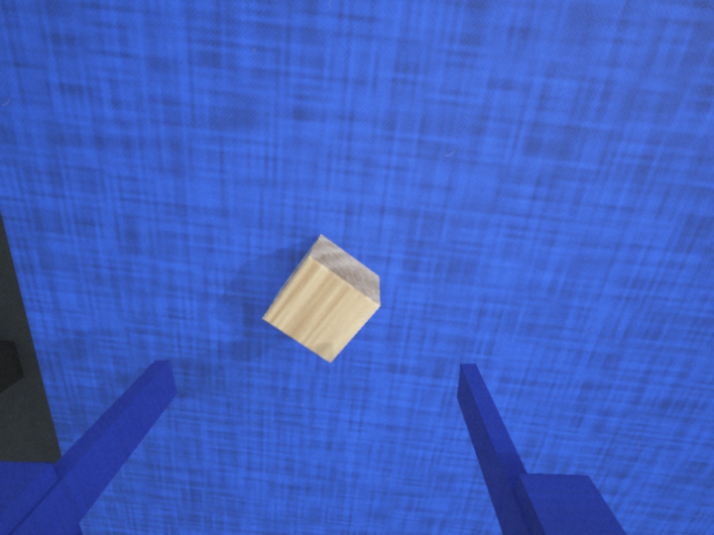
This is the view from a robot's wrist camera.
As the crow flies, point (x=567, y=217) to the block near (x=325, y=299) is 148 mm.
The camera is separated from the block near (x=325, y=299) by 178 mm.
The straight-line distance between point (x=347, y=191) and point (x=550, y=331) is 161 mm.
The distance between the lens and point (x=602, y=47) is 173 mm.
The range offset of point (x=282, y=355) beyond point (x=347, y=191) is 41 mm.
